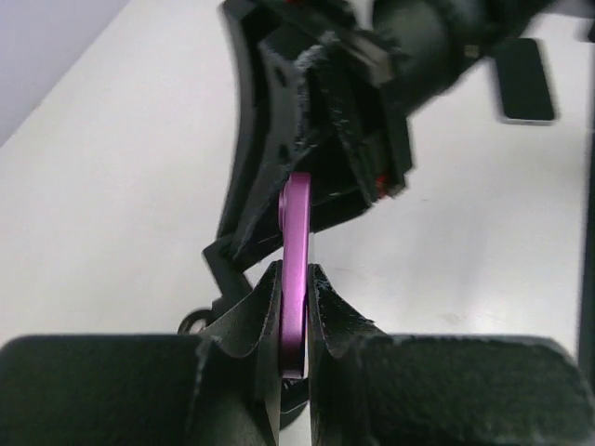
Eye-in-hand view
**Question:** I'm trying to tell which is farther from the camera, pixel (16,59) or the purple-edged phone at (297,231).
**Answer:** pixel (16,59)

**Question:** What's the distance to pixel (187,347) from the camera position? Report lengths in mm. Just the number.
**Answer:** 34

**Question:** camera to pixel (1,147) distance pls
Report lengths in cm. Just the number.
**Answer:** 45.1

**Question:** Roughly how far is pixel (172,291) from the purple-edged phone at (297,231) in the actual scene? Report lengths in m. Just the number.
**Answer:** 0.296

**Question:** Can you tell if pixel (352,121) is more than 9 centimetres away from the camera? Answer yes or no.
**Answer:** Yes

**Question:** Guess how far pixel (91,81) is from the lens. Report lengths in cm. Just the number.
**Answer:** 51.1

